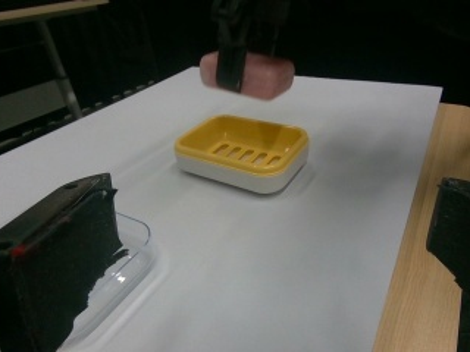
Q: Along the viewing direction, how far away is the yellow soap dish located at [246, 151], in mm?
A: 365
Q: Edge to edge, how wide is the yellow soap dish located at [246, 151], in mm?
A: 136
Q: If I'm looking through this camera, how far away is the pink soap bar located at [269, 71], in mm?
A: 267
